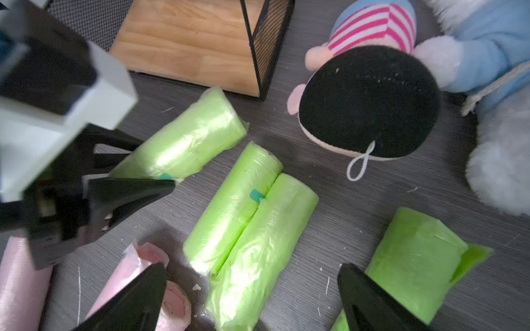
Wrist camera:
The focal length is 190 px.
1. In this picture, how far from the camera is the lime green roll at <208, 129> in meters?
0.167
2. In this picture, how far from the camera is the pink roll at <142, 255> in meters?
0.209
3. If I want the fingers aimed exactly at the lime green roll at <208, 129>, how do I shift them without going forward in meters? Use signs: + is right and down.
[-0.043, -0.042]
4. Please report the left/right offset of the pink roll at <142, 255> from the gripper. Measure in meters. Count right as positive.
-0.128
